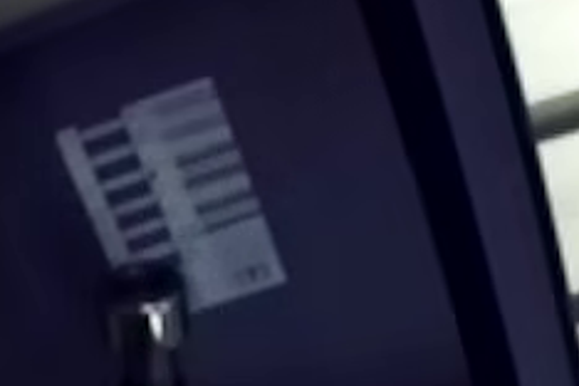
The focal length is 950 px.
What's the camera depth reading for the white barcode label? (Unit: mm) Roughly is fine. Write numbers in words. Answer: One hundred ninety-seven millimetres
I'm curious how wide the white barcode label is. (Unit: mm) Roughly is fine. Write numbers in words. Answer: Thirty-six millimetres
